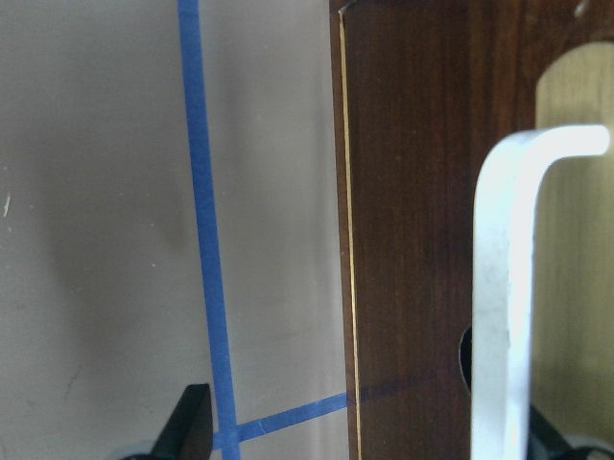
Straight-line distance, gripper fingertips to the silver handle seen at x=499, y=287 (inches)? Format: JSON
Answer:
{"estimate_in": 2.7}
